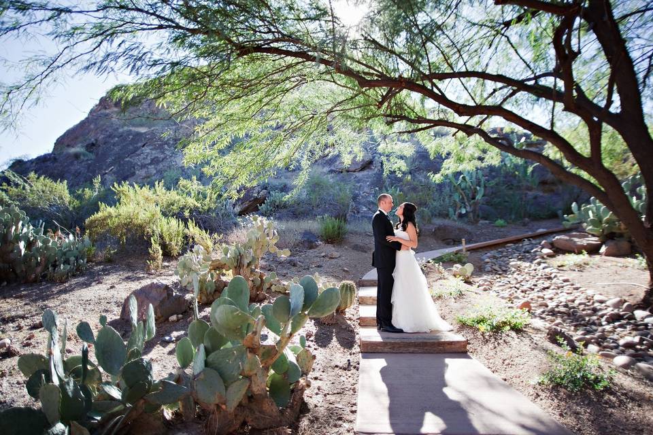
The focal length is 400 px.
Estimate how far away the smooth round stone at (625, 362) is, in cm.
402.7
